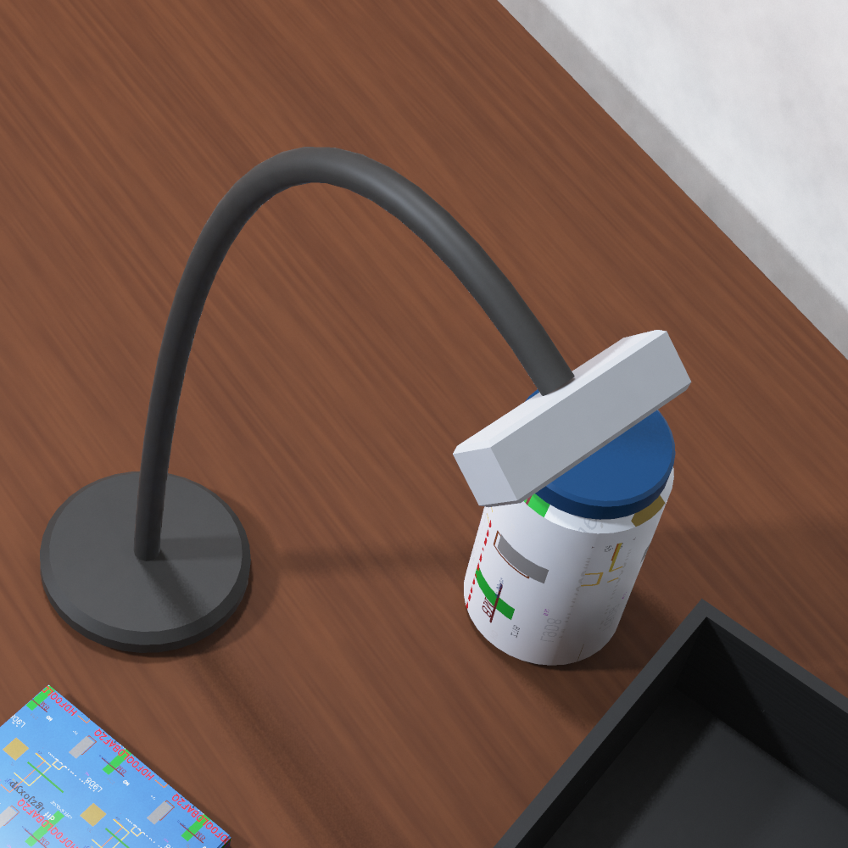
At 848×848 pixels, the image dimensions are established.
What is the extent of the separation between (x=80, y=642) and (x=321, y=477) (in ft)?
0.572

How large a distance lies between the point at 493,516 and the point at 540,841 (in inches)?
6.54

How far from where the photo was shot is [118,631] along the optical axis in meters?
1.087

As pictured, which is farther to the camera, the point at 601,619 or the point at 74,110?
the point at 74,110

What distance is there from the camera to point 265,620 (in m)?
1.123

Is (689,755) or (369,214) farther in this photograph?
(369,214)

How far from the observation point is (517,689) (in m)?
1.119

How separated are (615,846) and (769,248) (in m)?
0.523

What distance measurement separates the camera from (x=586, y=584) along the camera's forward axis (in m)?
1.063

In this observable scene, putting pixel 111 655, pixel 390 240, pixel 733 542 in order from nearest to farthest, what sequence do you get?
pixel 111 655 < pixel 733 542 < pixel 390 240

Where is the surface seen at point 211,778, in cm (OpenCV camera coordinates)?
(-10.9, 18.2, 106.1)

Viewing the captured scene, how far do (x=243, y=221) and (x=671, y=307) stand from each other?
50.2cm

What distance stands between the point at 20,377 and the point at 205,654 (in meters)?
0.213

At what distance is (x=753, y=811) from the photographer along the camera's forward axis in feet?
3.574

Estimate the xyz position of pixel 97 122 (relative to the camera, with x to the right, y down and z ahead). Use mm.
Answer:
(-210, -194, 1336)

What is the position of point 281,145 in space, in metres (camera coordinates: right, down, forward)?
(-0.093, -0.181, 1.347)

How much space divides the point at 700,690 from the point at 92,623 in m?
0.326

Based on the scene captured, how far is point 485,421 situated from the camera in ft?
4.033

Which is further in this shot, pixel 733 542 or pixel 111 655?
pixel 733 542

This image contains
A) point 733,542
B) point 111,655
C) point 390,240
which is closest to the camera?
point 111,655

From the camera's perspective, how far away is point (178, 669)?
109.7cm

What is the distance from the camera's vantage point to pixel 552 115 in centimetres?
140.0

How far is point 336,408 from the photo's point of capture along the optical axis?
122.0cm
